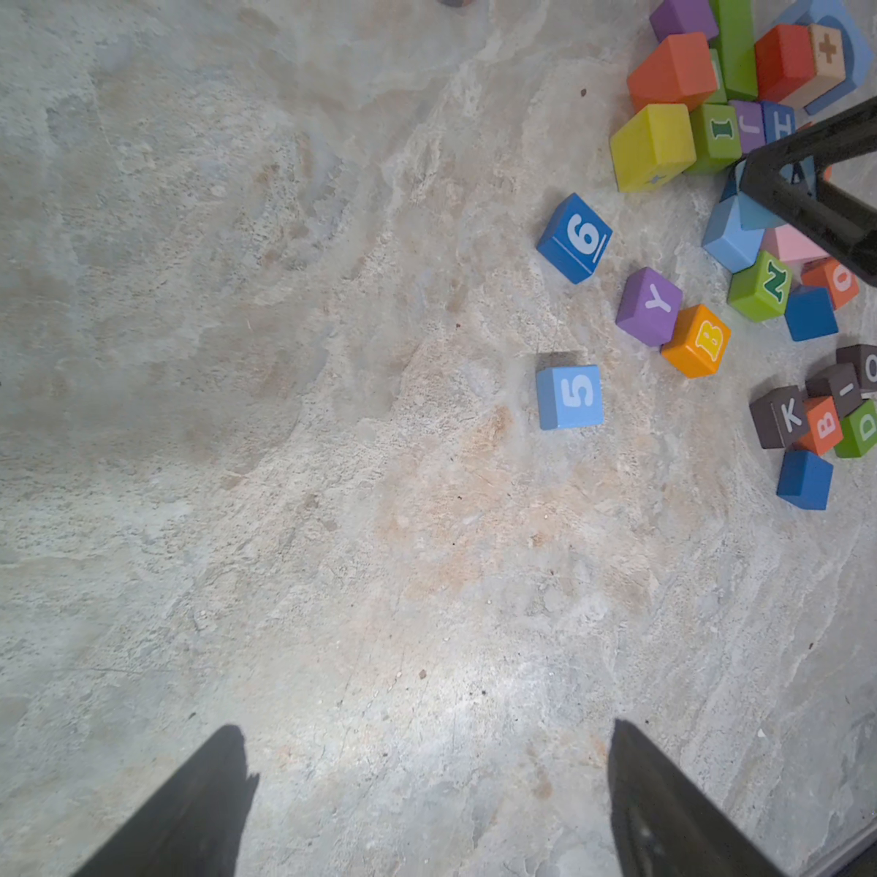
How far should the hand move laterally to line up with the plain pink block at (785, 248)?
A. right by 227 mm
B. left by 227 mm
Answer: A
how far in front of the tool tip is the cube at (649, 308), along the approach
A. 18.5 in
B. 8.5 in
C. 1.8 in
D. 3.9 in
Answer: B
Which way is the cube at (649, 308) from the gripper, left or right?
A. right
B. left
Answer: A
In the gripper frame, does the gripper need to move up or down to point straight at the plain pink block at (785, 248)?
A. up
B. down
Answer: A
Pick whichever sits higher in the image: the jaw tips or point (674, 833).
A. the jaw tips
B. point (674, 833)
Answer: A
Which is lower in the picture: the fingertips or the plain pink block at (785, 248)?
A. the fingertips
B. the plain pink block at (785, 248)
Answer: A
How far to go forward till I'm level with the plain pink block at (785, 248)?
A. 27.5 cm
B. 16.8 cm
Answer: A
